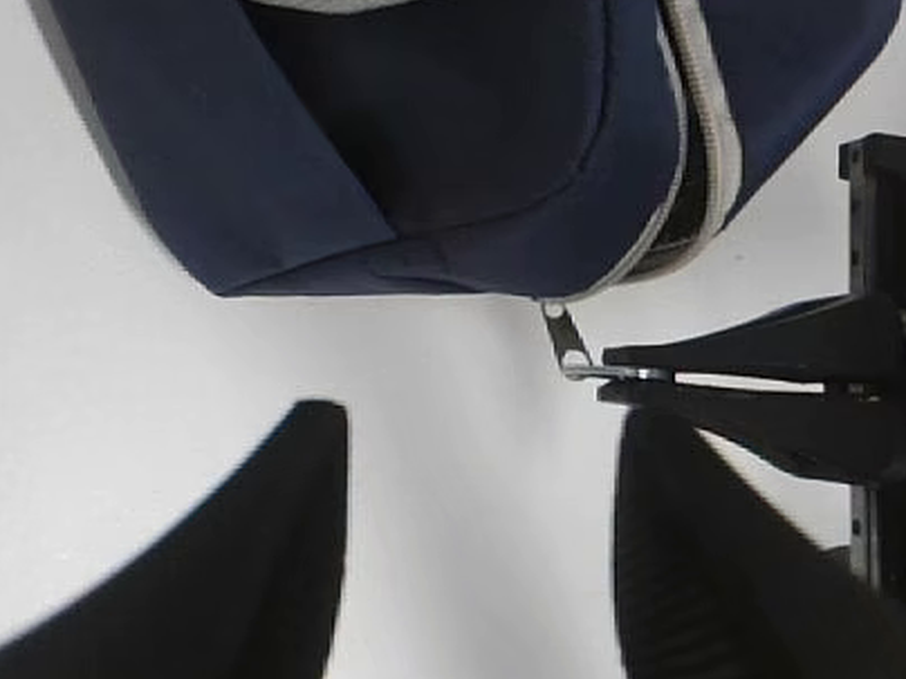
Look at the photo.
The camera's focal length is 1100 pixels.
Across and up/down, how far is the bag at pixel (454, 12) from where the TCP is pointing? Report lengths in cm. A rough figure will do. Just the number. Positive means left and up.
[+1, +4]
How much more forward travel do the fingers need to be level with the bag at pixel (454, 12)? Report lengths in cm. A rough figure will do. Just the number.
10
